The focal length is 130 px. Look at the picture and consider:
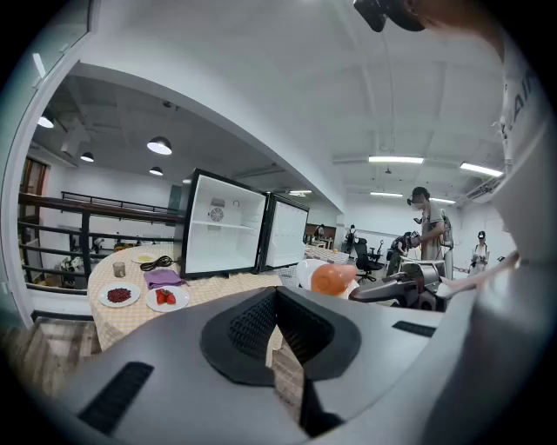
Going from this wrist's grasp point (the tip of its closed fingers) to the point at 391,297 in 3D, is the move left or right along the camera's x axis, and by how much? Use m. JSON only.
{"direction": "right", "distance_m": 0.164}

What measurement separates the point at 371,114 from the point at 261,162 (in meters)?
2.66

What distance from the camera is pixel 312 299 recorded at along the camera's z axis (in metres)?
0.08

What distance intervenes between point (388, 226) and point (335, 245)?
88.76 inches

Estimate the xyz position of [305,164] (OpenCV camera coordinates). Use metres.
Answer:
(0.544, -1.111, 2.343)

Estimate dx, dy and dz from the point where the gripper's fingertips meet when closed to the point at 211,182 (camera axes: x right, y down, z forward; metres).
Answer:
(-0.273, -0.218, 0.373)

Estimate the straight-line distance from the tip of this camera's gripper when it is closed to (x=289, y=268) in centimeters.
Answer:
96.8

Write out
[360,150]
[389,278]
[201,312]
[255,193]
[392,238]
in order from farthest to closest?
[392,238]
[360,150]
[255,193]
[389,278]
[201,312]

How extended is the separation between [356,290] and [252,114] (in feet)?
6.13

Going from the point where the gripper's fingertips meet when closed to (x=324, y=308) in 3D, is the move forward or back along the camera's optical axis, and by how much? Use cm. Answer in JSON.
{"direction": "back", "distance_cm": 4.0}

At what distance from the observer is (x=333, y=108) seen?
67.85 inches

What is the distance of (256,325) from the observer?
0.07 metres

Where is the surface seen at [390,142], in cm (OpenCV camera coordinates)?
(239.1, -170.0, 200.8)

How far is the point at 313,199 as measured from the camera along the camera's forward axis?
5.02m

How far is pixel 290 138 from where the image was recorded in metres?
1.90

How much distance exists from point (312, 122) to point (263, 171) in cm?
186.6

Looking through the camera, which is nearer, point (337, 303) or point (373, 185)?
point (337, 303)

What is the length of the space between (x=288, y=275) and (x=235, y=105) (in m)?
1.79

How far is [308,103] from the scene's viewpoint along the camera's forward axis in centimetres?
173.0

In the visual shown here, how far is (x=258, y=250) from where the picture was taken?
2.252ft

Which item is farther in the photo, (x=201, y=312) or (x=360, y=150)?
(x=360, y=150)

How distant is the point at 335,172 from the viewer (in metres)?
3.66

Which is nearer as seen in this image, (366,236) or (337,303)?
(337,303)

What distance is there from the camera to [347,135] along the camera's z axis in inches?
90.26

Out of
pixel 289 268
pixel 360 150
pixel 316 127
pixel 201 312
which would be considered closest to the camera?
pixel 201 312

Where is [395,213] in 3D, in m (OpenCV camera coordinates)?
(4.599, -0.378, 4.093)

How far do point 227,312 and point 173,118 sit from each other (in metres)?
3.08
